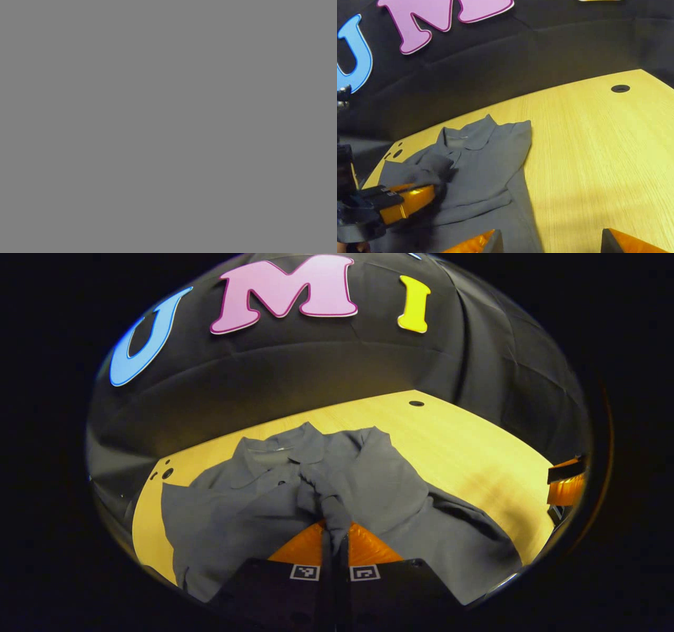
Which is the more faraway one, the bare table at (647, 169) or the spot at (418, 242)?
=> the spot at (418, 242)
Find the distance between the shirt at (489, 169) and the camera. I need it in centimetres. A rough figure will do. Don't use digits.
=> thirty-six centimetres
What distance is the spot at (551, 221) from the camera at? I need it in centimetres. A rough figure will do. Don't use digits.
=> twenty-three centimetres
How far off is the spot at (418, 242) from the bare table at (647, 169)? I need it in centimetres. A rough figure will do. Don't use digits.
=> forty-one centimetres
